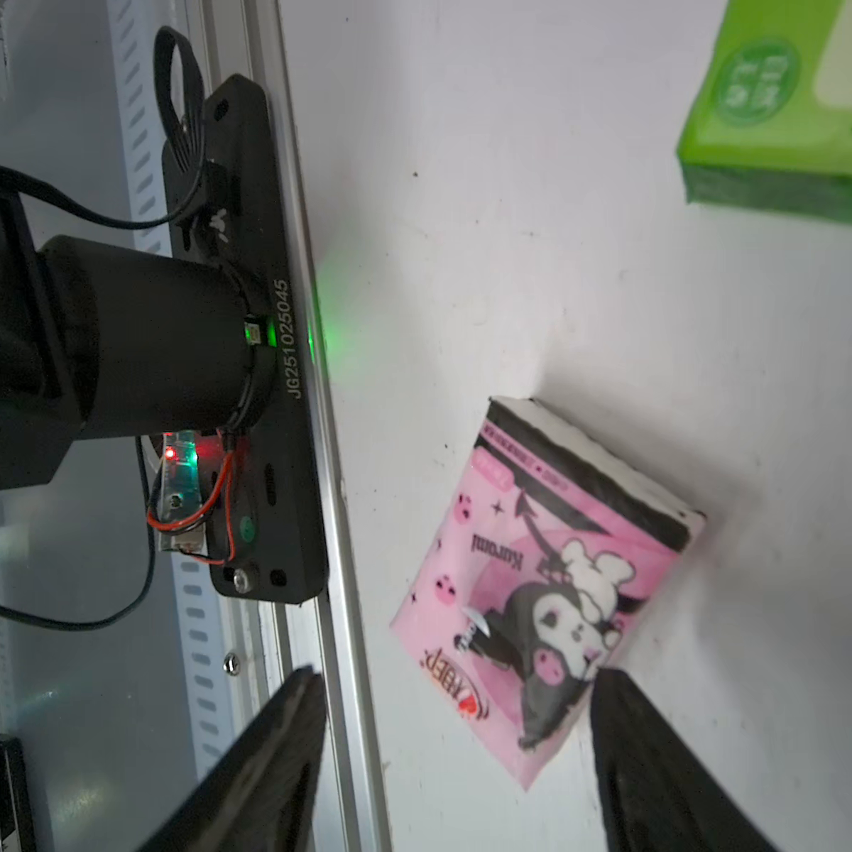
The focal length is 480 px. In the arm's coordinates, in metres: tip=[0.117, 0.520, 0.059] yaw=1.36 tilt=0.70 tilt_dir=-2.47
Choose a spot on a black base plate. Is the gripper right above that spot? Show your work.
Black base plate: at (278, 332)
Where the gripper would land: (498, 648)
Gap right in the image ≈ -0.104 m
Gap up in the image ≈ 0.080 m
Image right, in the arm's axes = (cos(yaw), sin(yaw)) = (cos(1.36), sin(1.36)) = (0.209, 0.978)
Image up, in the arm's axes = (-sin(yaw), cos(yaw)) = (-0.978, 0.209)
Move = gap right × image right + gap up × image up = -0.104 × (0.209, 0.978) + 0.080 × (-0.978, 0.209) = (-0.100, -0.085) m
Target = tip + move = (0.117, 0.520) + (-0.100, -0.085) = (0.017, 0.435) m
Length of the move = √((-0.100)² + (-0.085)²) = 0.131 m
Lined up (within 0.02 m)? 0.131 ≥ 0.02, so no
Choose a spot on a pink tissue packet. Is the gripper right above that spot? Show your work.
Pink tissue packet: at (544, 582)
Where the gripper would land: (498, 648)
Gap right in the image ≈ 0.011 m
Gap up in the image ≈ 0.018 m
Image right, in the arm's axes = (cos(yaw), sin(yaw)) = (cos(1.36), sin(1.36)) = (0.209, 0.978)
Image up, in the arm's axes = (-sin(yaw), cos(yaw)) = (-0.978, 0.209)
Move = gap right × image right + gap up × image up = 0.011 × (0.209, 0.978) + 0.018 × (-0.978, 0.209) = (-0.015, 0.015) m
Target = tip + move = (0.117, 0.520) + (-0.015, 0.015) = (0.102, 0.535) m
Length of the move = √((-0.015)² + 0.015²) = 0.021 m
Lined up (within 0.02 m)? 0.021 ≥ 0.02, so no
